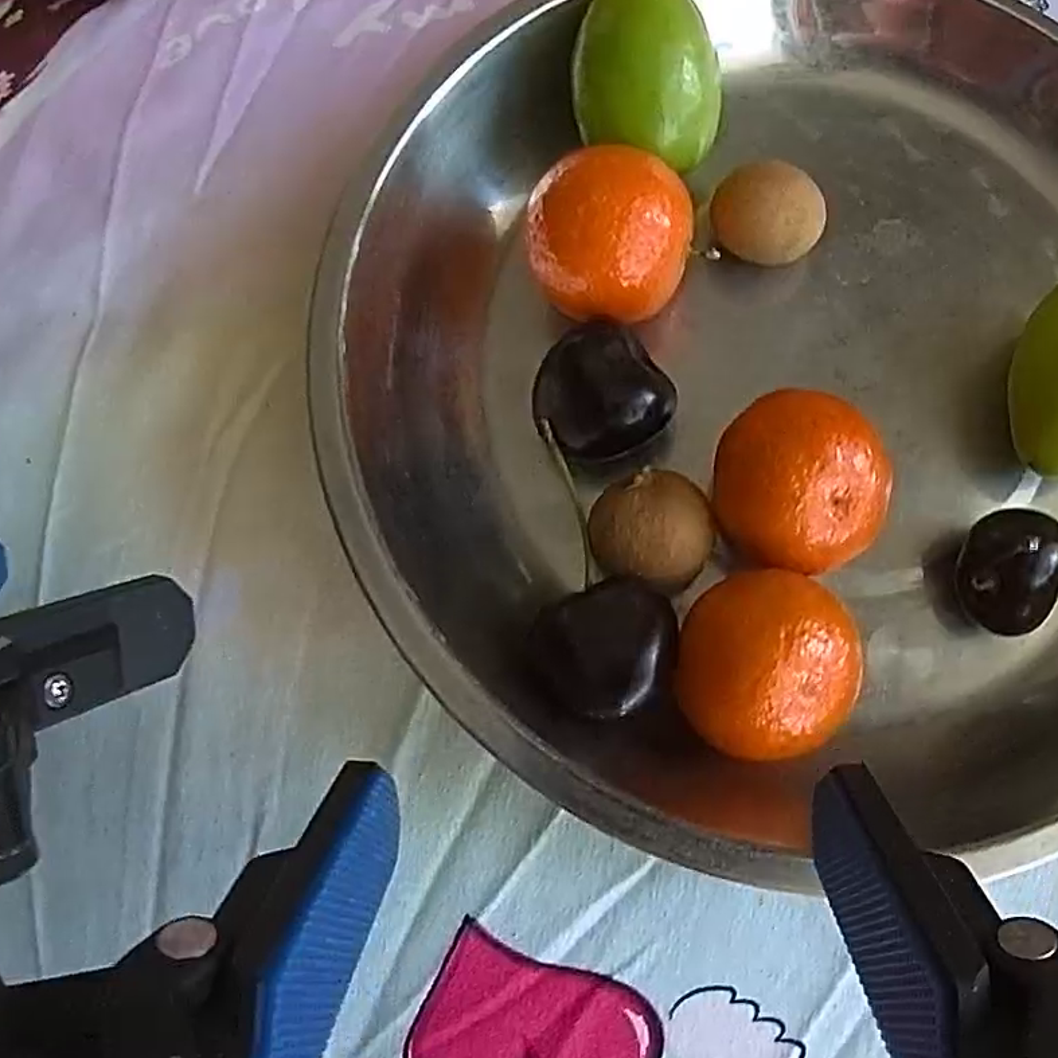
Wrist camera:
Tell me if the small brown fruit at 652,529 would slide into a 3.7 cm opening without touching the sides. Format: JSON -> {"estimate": true}
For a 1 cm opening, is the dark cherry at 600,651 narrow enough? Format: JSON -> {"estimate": false}
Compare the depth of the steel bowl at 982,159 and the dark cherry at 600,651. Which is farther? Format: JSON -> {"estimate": "steel bowl"}
